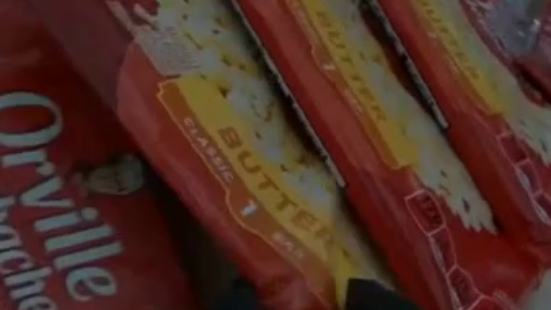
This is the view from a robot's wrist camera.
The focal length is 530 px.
From the lens, pixel x=147, y=185 is about 13.0 cm away.
The camera's distance to pixel x=198, y=291 comes out to 12.5 cm.
The distance from the camera to pixel x=183, y=154 is 10.0 cm.
From pixel x=157, y=242 to pixel x=198, y=291 it is 1.6 cm.
The vector from pixel x=110, y=235 to pixel x=165, y=253 has a length of 1.4 cm.
In this image, the depth of pixel x=165, y=253 is roughly 12.3 cm.
Pixel x=201, y=170 is at a depth of 10.1 cm.
